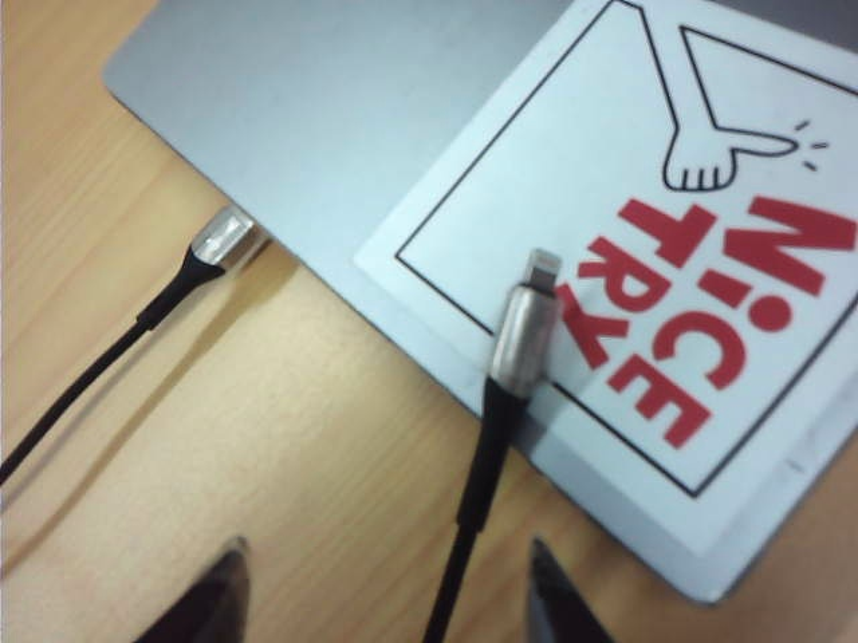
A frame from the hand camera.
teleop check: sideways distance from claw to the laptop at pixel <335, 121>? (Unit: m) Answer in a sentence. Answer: Compared with the fingertips, the laptop at pixel <335, 121> sits off to the side by 0.018 m to the left.
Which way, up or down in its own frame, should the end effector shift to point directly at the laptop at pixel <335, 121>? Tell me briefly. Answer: Go up.
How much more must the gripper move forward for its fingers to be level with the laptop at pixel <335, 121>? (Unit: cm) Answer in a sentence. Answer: Depth-wise, along the approach, the laptop at pixel <335, 121> lies in front of the fingers by 9.7 cm.
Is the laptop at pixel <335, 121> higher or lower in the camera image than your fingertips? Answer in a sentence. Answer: The laptop at pixel <335, 121> is higher in the camera image.
